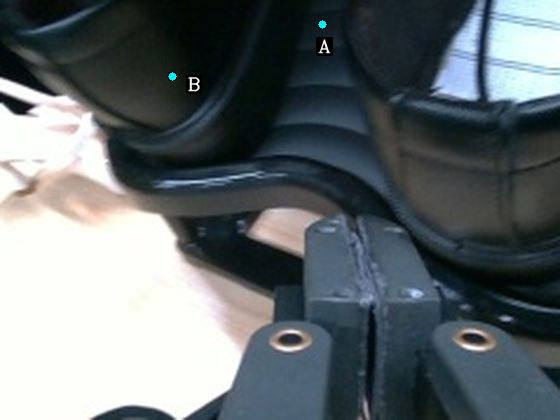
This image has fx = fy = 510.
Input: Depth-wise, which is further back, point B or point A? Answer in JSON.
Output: {"answer": "point A"}
